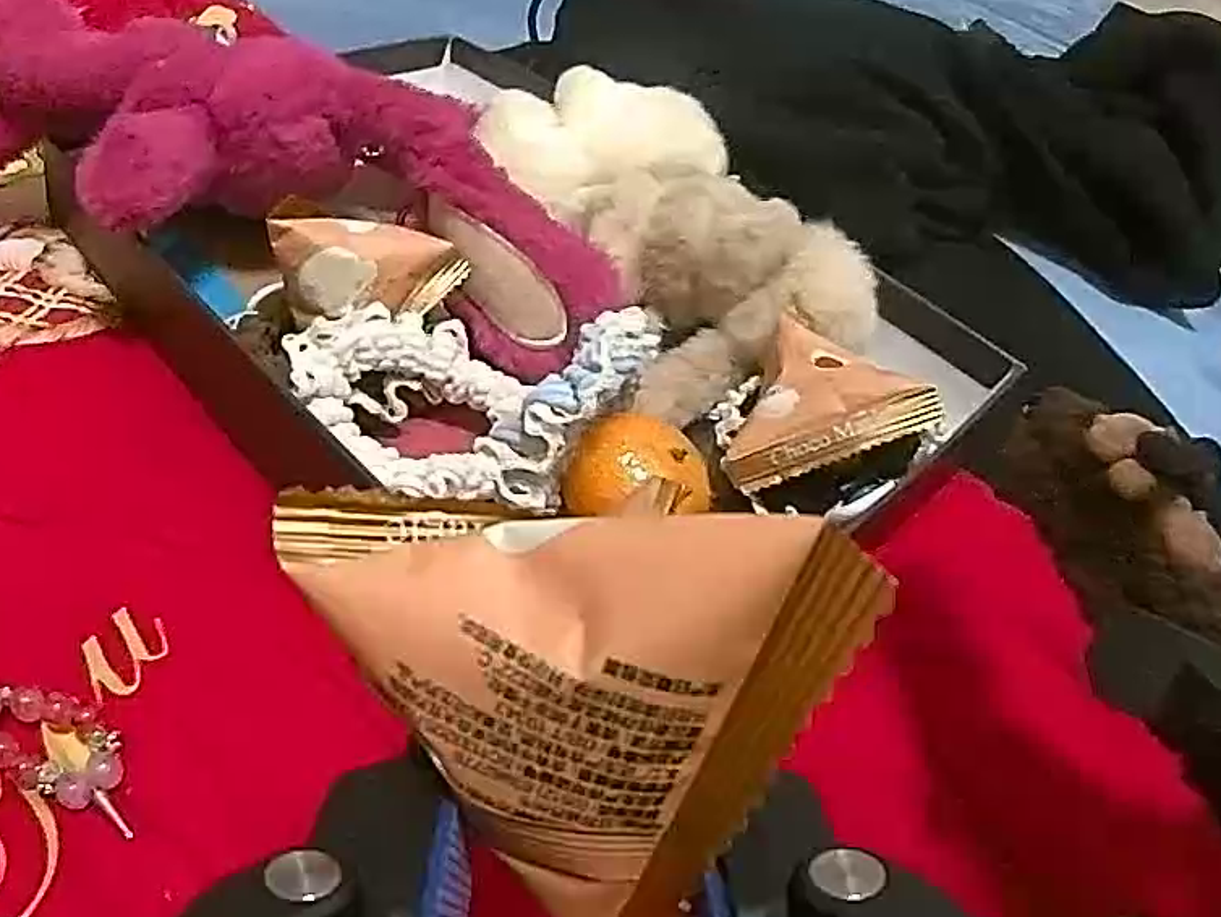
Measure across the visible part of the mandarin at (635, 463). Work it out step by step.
Actual span ≈ 3.5 cm
Opposite edges: (565, 466), (704, 461)
Apparent span = √((704 - 565)² + (466 - 461)²) = 139 px
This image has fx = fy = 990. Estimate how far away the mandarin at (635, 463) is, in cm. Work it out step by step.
Depth = focal length × actual span / apparent span = 990 × 3.5 / 139 = 24.9 cm
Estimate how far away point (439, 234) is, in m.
0.309
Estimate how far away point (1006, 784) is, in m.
0.231
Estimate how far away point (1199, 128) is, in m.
0.523
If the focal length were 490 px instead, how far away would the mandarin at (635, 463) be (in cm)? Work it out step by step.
Depth = focal length × actual span / apparent span = 490 × 3.5 / 139 = 12.3 cm
